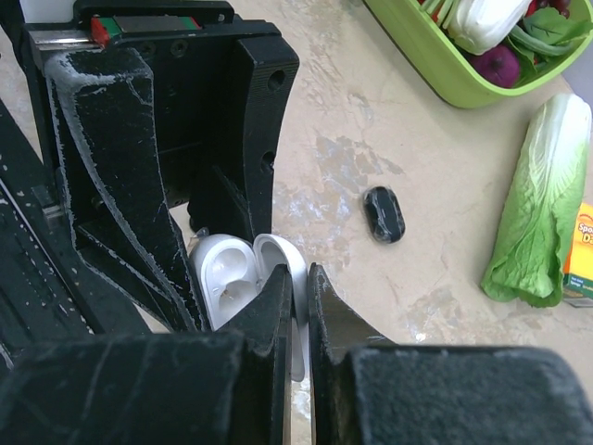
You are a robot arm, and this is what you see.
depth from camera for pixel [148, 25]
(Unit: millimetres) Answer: ~100 millimetres
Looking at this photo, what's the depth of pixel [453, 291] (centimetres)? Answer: ~43.9 centimetres
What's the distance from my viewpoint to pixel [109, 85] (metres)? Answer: ~0.087 metres
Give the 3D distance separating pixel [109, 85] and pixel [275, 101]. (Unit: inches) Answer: ~2.3 inches
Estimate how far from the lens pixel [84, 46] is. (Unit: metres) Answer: ~0.094 metres
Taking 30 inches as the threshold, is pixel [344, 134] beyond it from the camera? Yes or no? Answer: no
